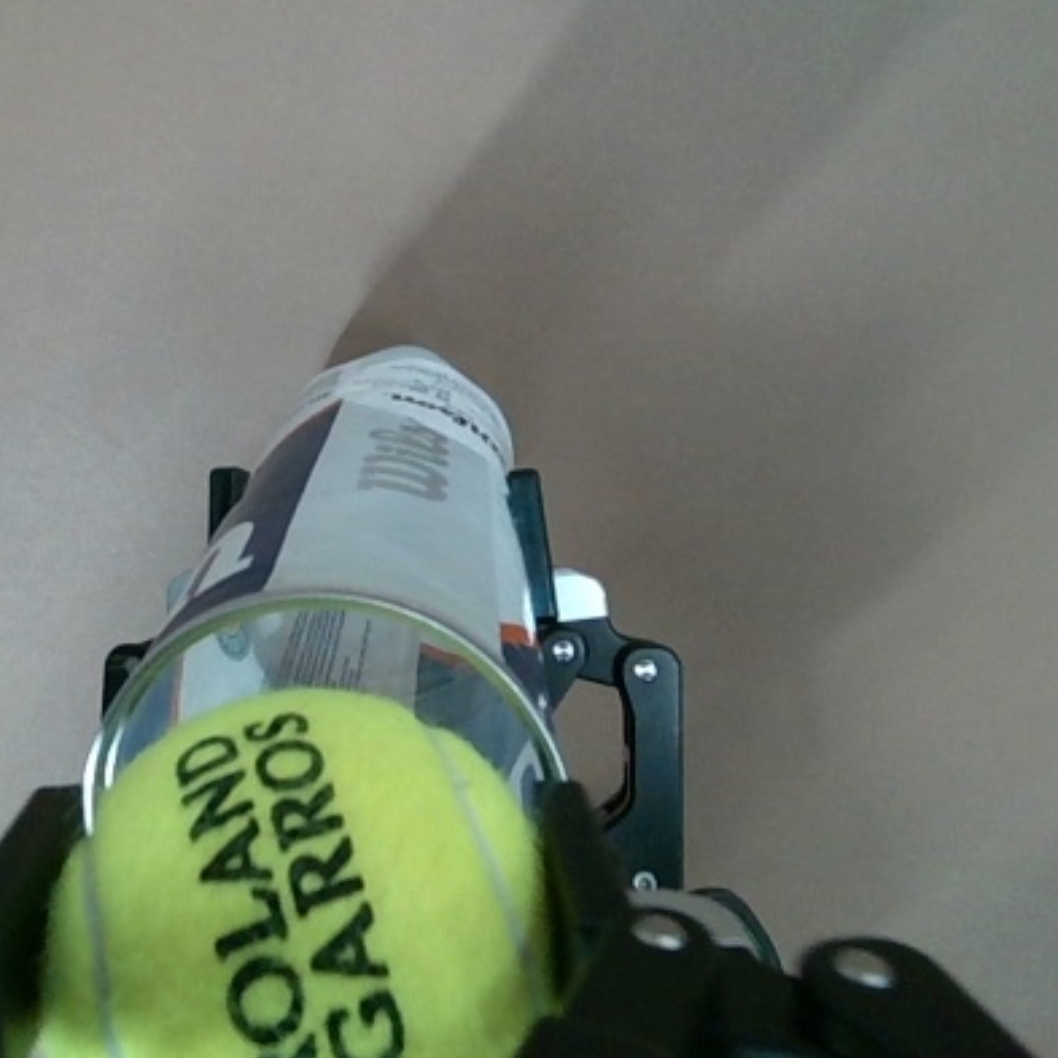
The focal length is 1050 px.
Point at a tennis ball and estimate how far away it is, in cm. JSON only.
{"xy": [302, 895], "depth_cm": 11.7}
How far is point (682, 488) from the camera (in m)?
0.358
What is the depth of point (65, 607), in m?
0.397
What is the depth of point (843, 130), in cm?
30.8
